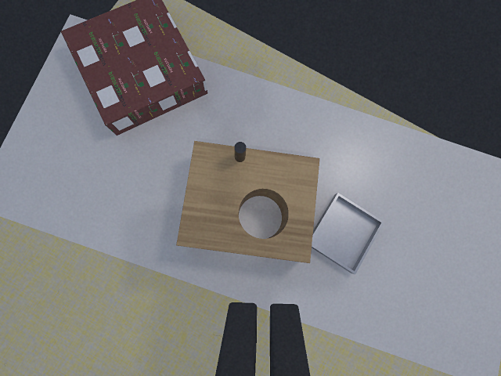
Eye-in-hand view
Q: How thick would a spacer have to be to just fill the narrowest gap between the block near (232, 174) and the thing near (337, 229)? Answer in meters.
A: 0.004
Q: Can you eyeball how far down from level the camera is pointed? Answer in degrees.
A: 79
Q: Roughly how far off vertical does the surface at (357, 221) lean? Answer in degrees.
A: 90
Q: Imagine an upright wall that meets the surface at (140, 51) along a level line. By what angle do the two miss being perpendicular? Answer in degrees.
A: 0
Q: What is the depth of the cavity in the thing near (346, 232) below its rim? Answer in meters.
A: 0.010
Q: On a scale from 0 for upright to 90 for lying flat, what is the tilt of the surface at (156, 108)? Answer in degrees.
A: 0
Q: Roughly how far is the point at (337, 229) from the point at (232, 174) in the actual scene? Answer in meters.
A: 0.150
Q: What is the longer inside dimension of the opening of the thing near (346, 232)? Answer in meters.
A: 0.068
